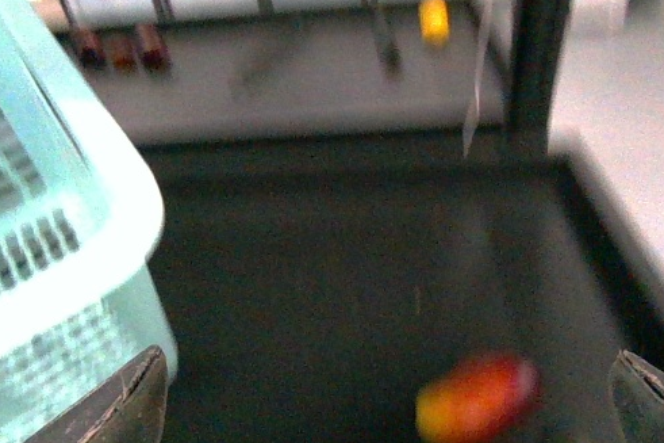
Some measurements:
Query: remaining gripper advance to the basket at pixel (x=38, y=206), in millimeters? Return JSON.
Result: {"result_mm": 317}
